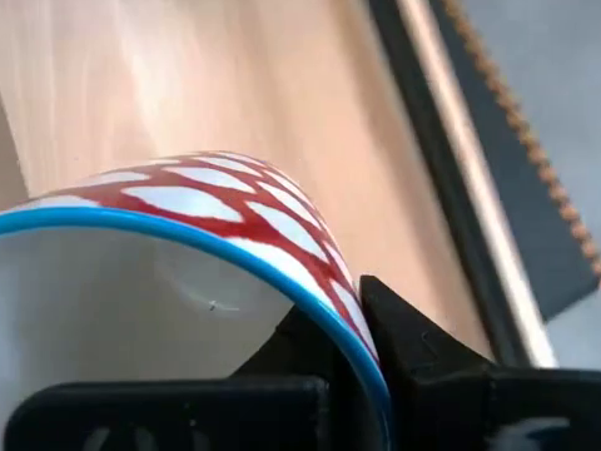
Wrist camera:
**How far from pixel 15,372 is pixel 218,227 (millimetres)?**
78

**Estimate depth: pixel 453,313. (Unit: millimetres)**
258

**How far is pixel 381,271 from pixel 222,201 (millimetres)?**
174

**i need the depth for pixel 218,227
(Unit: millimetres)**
66

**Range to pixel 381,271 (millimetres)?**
237

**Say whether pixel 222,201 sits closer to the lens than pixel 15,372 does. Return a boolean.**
true

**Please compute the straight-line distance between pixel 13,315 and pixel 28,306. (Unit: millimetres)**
4

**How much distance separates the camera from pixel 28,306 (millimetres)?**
103

